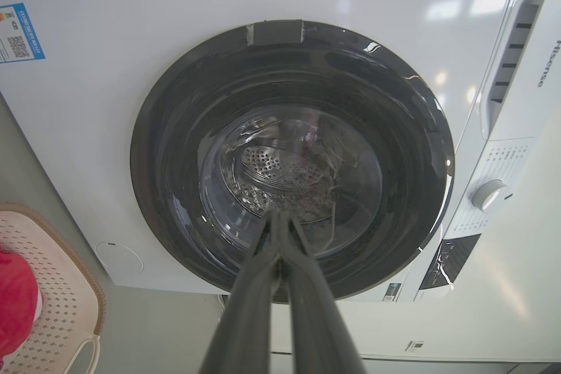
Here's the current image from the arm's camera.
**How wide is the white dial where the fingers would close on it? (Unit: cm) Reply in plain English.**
Maybe 4.8 cm.

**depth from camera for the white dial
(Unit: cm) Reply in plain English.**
Approximately 34.9 cm.

